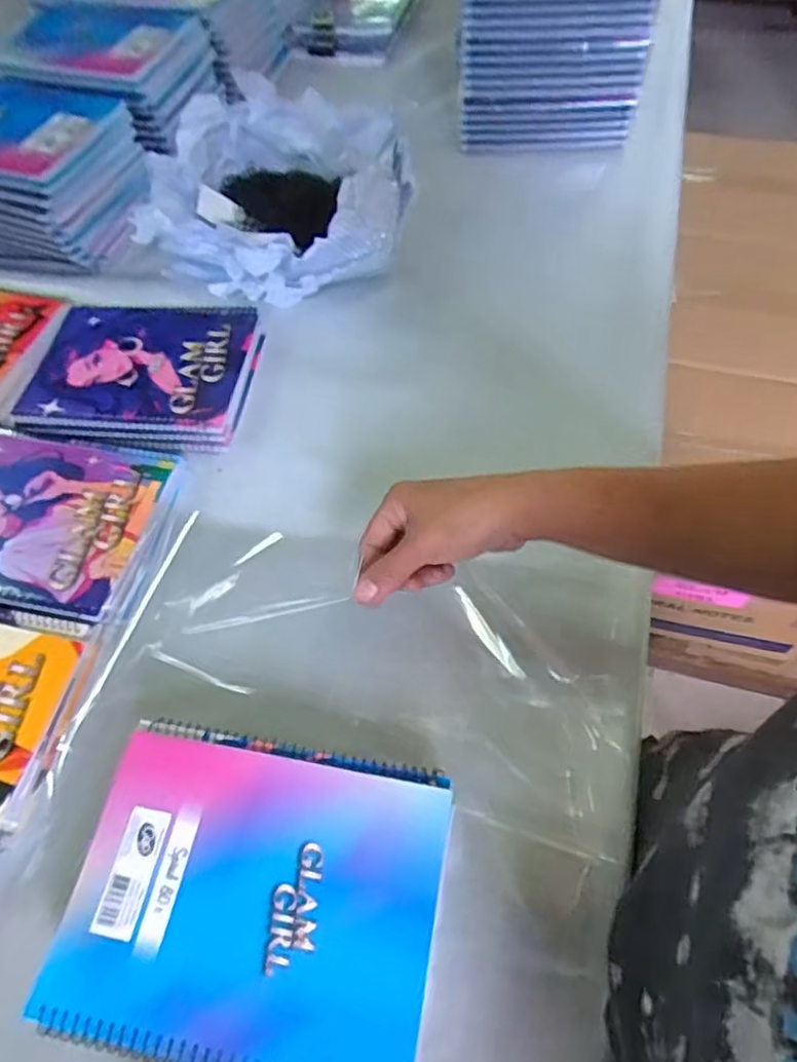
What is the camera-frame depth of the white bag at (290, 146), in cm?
69.1
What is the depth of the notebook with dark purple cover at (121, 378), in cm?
61.8
